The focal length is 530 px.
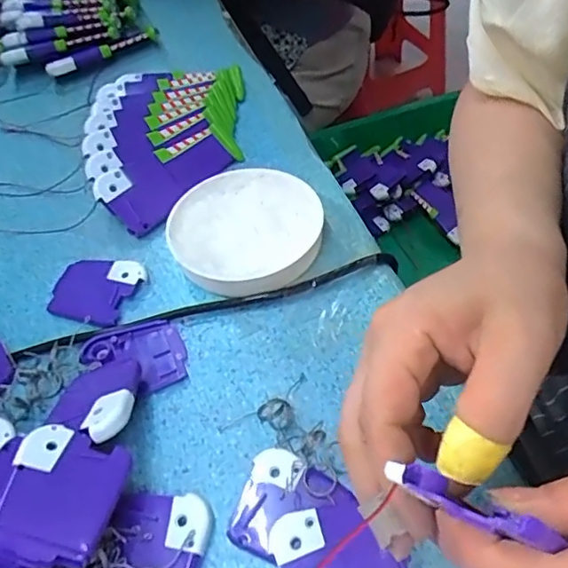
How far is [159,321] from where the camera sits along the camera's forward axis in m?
0.350

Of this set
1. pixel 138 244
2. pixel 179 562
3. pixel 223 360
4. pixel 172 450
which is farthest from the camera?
pixel 138 244

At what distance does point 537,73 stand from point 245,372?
242 mm

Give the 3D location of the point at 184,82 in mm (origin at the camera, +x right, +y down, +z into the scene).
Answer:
(-92, -185, 485)

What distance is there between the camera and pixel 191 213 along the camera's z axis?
0.381m

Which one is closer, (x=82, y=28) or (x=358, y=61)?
(x=82, y=28)

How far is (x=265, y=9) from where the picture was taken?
2.378ft

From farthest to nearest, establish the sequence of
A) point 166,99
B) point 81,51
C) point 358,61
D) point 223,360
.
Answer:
point 358,61 → point 81,51 → point 166,99 → point 223,360

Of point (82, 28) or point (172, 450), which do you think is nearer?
point (172, 450)

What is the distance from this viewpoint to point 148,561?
0.254 metres

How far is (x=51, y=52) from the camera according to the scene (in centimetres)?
54.0

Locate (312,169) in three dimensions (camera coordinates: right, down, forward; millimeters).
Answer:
(23, -93, 430)

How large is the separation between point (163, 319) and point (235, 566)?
6.13 inches

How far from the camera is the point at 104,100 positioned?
45.0cm

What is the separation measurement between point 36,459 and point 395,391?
17.2 cm

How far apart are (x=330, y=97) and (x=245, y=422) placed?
652 millimetres

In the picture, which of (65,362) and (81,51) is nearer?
(65,362)

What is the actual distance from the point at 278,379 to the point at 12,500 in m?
0.150

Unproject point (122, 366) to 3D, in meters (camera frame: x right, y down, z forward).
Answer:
(-0.098, 0.050, 0.319)

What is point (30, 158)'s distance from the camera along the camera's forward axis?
46.7 cm

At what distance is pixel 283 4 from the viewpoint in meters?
0.736

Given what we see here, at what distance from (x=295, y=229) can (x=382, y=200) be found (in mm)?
414

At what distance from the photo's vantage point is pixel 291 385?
0.317 m
